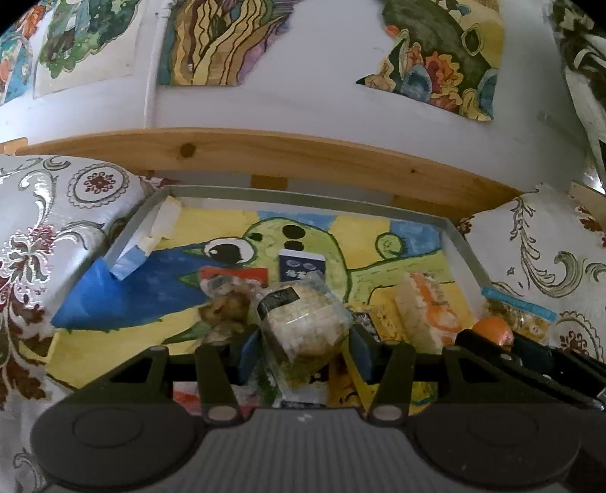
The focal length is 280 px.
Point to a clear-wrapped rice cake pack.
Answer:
(303, 322)

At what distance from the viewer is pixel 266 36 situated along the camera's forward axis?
29.4cm

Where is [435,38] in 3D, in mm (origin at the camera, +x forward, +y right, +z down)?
(290, 198, -343)

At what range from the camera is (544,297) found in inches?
8.04

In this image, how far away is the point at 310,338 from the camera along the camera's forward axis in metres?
0.141

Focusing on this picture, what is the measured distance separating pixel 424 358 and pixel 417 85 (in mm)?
403

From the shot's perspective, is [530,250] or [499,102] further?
[499,102]

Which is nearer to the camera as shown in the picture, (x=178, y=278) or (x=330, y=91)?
(x=178, y=278)

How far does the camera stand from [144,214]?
26.1 cm

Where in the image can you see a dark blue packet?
(302, 267)

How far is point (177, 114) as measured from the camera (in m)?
0.340

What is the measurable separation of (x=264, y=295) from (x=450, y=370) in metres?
0.105

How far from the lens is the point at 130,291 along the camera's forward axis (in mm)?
206

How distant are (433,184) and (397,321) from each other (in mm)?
209

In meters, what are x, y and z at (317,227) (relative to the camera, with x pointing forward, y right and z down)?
(0.311, 0.013, -0.040)

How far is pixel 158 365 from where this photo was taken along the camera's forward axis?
0.079 m

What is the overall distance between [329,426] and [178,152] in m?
0.347

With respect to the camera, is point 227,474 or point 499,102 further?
point 499,102

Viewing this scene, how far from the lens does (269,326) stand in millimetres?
144

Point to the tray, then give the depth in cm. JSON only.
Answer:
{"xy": [459, 242], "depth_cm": 29.2}
